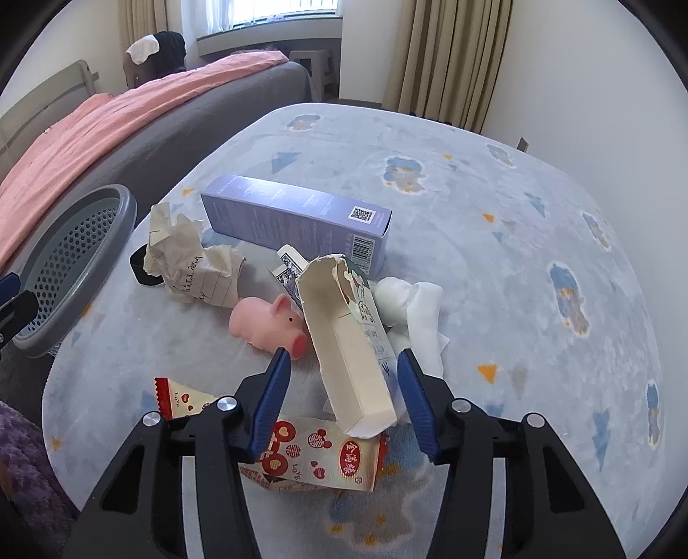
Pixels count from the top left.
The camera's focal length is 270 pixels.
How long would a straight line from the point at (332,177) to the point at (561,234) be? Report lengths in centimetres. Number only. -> 30
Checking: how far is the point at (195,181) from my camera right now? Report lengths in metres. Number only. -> 0.26
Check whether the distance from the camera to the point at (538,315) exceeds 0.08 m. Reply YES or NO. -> YES.
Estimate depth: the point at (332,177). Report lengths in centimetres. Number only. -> 27
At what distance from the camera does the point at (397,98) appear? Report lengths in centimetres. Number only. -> 142
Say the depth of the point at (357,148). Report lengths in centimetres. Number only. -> 31
